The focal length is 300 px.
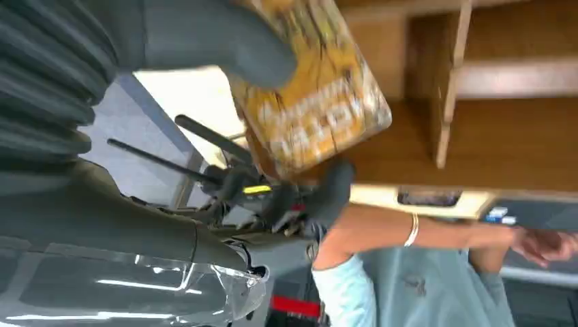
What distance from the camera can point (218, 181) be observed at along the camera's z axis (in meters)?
0.404

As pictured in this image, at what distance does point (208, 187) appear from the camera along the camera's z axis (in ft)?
1.330

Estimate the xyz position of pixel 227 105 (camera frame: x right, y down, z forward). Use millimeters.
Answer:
(-73, -70, 345)

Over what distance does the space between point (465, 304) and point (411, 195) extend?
315 millimetres

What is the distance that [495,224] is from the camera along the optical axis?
459mm

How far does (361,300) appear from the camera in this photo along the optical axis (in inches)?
20.79

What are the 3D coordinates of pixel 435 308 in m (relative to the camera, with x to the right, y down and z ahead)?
(0.280, 0.275, 0.560)

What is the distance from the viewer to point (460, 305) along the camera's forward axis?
57.0cm

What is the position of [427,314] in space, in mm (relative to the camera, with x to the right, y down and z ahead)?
(261, 281, 552)

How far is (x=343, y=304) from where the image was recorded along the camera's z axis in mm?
519

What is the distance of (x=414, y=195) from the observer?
434mm

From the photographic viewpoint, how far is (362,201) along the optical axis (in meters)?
0.492

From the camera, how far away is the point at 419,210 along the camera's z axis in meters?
0.479
